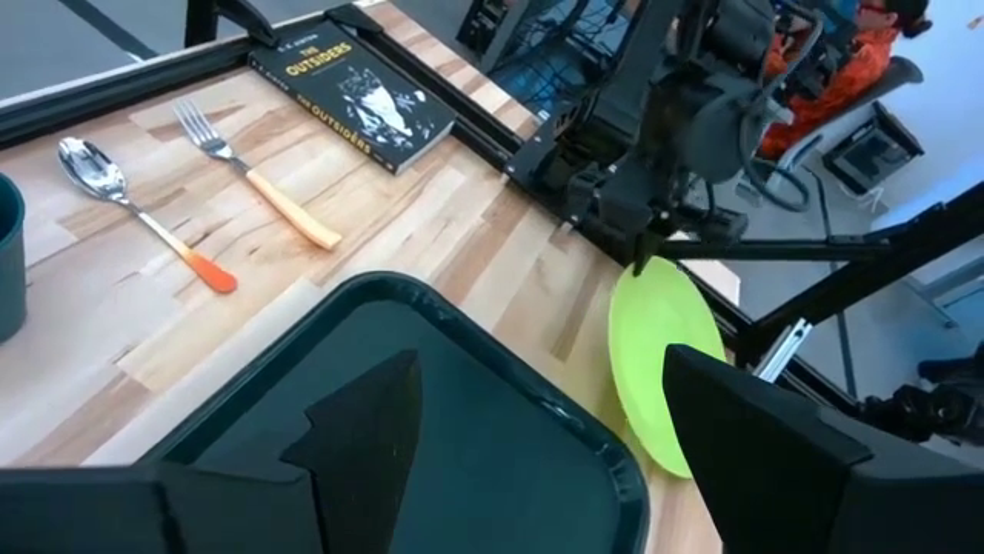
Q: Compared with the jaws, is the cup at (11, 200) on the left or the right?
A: Left.
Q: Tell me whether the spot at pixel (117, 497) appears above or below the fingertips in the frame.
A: Below.
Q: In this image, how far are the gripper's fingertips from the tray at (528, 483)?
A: Around 0.364 m.
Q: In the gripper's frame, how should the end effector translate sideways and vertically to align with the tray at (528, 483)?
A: Right by 0.016 m / down by 0.260 m.
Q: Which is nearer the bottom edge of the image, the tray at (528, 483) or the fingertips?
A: The tray at (528, 483).
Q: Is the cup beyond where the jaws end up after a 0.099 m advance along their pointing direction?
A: Yes.
